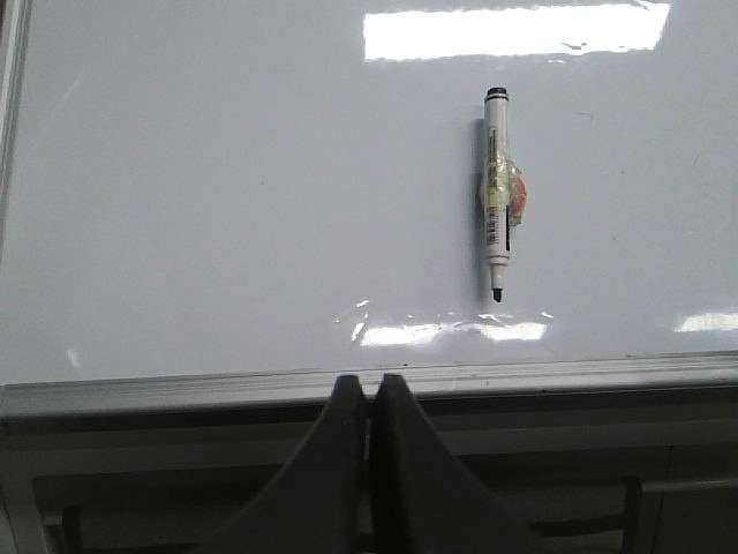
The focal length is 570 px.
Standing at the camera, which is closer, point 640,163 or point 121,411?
point 121,411

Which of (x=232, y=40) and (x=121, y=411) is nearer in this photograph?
(x=121, y=411)

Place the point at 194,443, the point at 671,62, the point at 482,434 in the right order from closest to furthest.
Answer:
1. the point at 194,443
2. the point at 482,434
3. the point at 671,62

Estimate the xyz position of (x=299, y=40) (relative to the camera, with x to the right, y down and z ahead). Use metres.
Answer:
(-0.048, -0.145, 0.389)

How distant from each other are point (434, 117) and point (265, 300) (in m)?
0.164

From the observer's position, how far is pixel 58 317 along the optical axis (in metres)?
0.339

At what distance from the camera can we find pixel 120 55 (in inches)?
14.99

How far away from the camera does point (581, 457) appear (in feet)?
1.326

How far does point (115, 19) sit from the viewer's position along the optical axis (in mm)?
387

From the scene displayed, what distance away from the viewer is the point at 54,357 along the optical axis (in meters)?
0.334

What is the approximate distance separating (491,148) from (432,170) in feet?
0.134

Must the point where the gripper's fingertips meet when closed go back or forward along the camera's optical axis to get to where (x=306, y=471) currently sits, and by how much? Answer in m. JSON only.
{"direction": "back", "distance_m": 0.039}

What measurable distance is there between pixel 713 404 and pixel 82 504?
0.402 metres

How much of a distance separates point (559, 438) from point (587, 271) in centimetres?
11.1

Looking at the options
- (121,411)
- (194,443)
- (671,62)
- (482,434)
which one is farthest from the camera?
(671,62)

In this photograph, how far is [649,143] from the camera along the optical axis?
38.4cm

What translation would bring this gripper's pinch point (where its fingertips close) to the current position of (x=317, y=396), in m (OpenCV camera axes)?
(-0.030, 0.050, 0.215)

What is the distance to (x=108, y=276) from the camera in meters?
0.346

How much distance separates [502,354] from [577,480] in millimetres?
136

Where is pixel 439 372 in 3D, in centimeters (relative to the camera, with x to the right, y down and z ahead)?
(4.2, 7.1, 34.2)

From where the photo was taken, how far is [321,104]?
14.90 inches

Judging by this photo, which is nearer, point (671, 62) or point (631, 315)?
point (631, 315)

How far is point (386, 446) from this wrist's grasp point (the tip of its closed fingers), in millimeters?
28

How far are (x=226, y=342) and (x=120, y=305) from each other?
0.067 meters

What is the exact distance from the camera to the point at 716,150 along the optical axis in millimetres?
385

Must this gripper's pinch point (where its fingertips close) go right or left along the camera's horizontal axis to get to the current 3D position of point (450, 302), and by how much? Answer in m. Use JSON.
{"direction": "right", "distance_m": 0.050}

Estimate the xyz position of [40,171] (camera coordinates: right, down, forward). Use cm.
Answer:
(-20.6, -5.2, 36.0)
